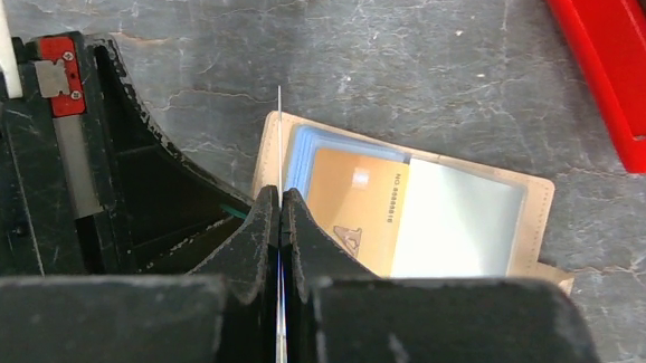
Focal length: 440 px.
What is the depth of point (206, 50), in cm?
26.0
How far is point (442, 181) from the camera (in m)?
0.231
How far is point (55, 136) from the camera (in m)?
0.112
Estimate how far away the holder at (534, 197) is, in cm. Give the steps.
True size ≈ 15.5 cm
Edge pixels: (254, 173), (540, 247)
Size in the image = √((540 − 254)² + (247 − 173)²) = 295 px
Depth = focal length × true size ÷ size in the image = 440 × 15.5 ÷ 295 = 23.1 cm
